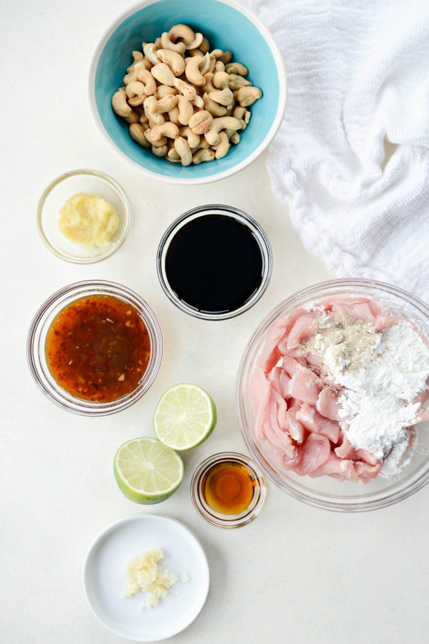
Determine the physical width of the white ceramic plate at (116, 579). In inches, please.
3.9
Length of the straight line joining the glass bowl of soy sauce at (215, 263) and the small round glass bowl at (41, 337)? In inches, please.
5.9
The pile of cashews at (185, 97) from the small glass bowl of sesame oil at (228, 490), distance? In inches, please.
12.0
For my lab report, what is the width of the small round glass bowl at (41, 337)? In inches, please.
4.2
